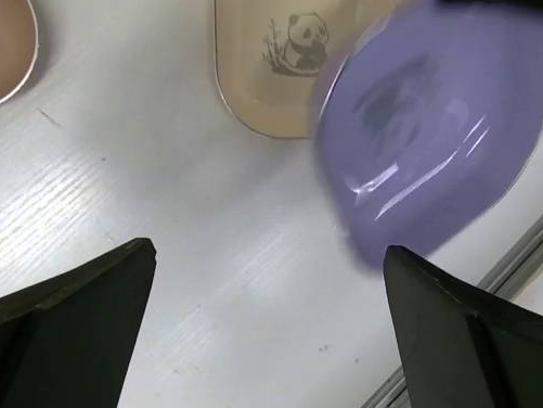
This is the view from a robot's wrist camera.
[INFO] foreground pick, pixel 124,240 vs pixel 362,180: pixel 362,180
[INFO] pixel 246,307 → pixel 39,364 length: 11 in
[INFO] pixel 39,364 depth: 3 in
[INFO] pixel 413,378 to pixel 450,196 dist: 6 in
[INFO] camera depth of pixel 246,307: 14 in
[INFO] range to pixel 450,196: 10 in
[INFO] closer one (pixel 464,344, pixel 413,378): pixel 464,344
